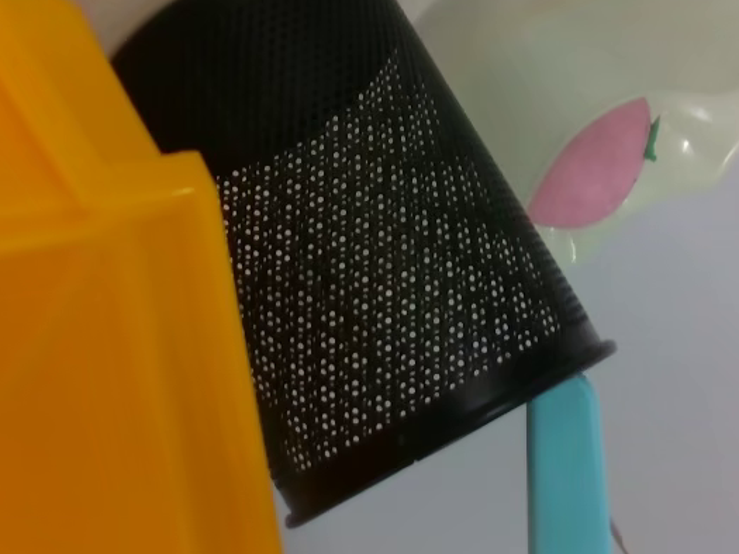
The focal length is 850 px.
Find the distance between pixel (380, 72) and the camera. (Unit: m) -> The camera is 0.179 m from pixel (380, 72).
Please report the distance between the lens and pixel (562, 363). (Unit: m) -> Pixel (562, 363) sits about 0.160 m away.
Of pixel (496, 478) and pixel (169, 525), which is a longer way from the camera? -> Pixel (496, 478) lies farther out.
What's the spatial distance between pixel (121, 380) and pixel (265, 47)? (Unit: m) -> About 0.091 m apart.
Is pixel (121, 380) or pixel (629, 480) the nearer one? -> pixel (121, 380)
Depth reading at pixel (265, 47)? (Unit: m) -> The camera is 0.172 m from pixel (265, 47).
